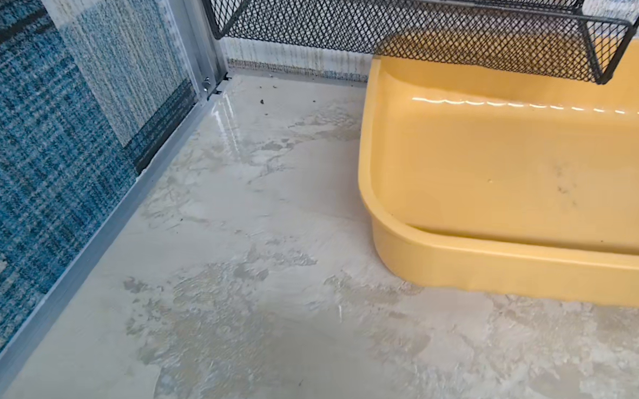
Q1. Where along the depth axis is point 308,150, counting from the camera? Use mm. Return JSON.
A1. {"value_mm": 332}

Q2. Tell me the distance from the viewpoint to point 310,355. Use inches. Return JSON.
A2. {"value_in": 8.4}

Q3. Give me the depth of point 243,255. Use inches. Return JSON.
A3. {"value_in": 10.5}

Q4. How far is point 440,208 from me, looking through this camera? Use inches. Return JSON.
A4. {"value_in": 11.1}

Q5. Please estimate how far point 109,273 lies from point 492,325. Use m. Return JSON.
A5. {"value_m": 0.258}

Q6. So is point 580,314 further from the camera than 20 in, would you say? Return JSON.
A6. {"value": false}

